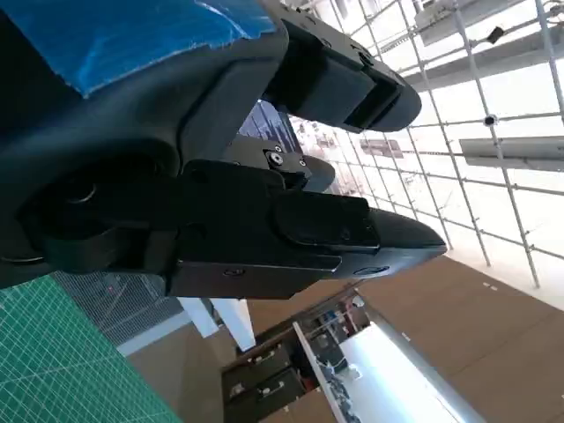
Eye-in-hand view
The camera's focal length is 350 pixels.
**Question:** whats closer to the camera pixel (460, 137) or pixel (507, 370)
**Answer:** Pixel (507, 370).

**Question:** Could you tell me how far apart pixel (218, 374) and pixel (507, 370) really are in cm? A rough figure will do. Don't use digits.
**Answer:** Two hundred thirteen centimetres.

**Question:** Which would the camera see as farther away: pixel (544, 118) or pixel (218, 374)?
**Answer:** Pixel (218, 374).

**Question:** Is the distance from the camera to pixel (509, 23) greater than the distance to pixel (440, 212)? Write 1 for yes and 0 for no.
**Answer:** 0

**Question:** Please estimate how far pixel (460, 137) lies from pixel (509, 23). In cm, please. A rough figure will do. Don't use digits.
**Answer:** Ninety-eight centimetres.

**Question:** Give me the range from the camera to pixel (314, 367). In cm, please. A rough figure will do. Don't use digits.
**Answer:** Two hundred fifty-eight centimetres.

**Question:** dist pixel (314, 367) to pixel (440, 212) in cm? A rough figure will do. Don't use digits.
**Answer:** Two hundred fourteen centimetres.

